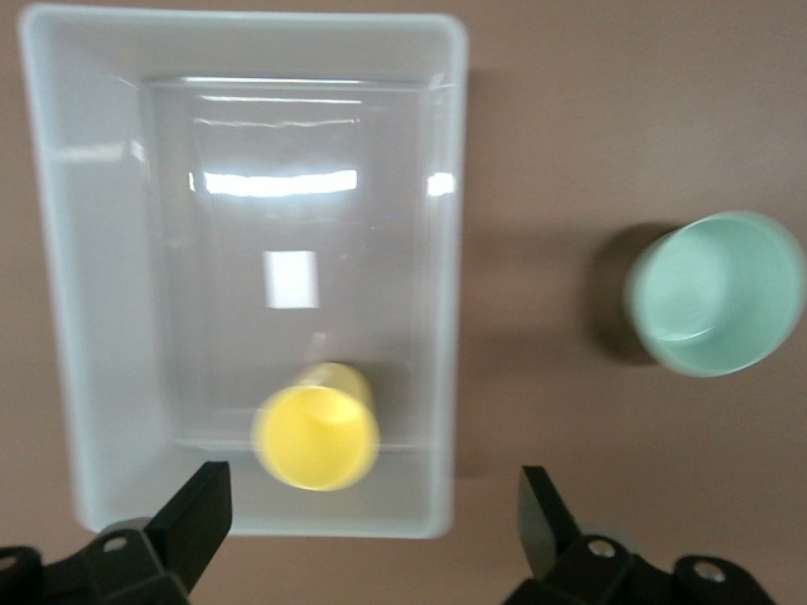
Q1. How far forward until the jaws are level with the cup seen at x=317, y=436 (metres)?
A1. about 0.201 metres

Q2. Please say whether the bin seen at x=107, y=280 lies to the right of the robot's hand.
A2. no

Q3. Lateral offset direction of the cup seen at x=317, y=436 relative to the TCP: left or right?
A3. left

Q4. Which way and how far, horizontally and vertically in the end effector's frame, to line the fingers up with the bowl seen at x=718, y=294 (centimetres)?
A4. 26.6 centimetres right / 5.3 centimetres up

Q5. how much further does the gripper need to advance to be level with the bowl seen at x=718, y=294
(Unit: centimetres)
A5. about 24.2 centimetres

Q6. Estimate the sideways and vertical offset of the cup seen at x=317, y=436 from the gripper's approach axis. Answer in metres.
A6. 0.058 metres left / 0.053 metres down

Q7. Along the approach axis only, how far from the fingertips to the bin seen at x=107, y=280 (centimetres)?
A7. about 17.7 centimetres

